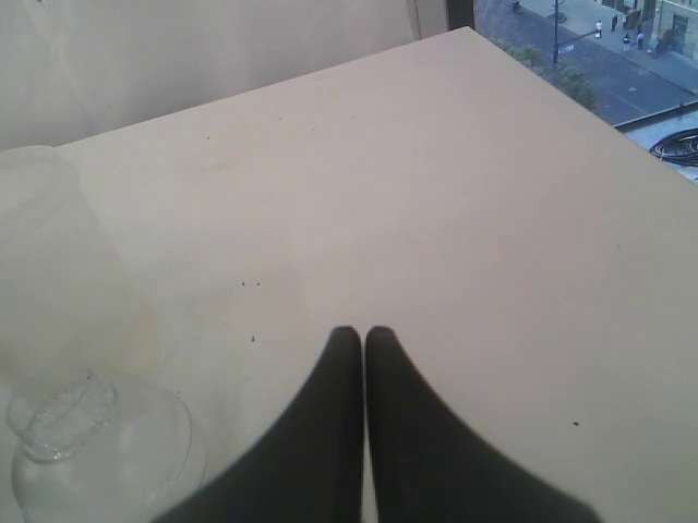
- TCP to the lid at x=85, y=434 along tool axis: 4.5 inches
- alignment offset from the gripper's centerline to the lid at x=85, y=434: left 5.0 inches, then down 4.2 inches
